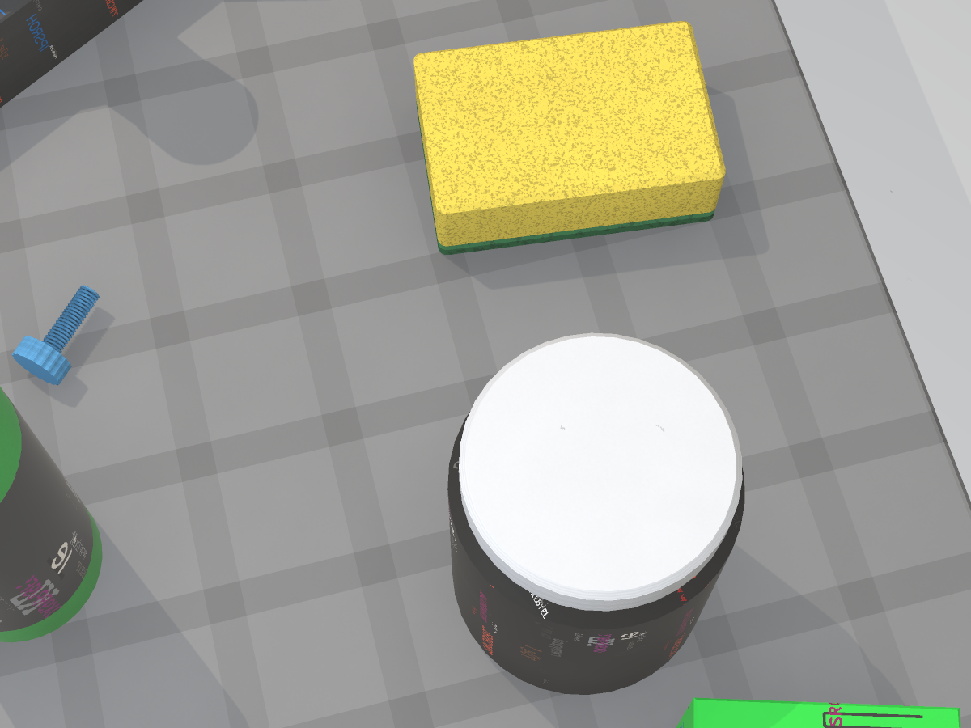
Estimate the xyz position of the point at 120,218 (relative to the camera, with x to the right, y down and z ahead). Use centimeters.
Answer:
(-13.5, -5.4, 60.8)

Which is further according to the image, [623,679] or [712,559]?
[623,679]

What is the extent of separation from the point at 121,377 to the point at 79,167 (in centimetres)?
8.9

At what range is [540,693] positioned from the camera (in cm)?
54.0

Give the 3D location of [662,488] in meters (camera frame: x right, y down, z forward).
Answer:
(0.048, 0.034, 0.448)

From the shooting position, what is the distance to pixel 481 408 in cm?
45.7

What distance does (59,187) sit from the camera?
61.3cm

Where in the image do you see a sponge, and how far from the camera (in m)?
[567, 137], 0.583 m

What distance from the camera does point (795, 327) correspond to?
592 millimetres

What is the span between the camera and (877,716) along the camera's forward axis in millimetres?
476

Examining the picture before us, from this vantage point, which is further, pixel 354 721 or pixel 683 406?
pixel 354 721

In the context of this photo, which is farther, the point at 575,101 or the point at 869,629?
the point at 575,101

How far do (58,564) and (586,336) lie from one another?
7.17 inches

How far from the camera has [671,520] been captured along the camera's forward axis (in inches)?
17.51

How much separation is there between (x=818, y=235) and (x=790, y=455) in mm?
88

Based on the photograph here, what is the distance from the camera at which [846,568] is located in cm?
55.7

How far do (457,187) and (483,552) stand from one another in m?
0.163

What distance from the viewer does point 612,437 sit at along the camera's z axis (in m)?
0.454

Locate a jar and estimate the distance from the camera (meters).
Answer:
(591, 510), 0.446 meters
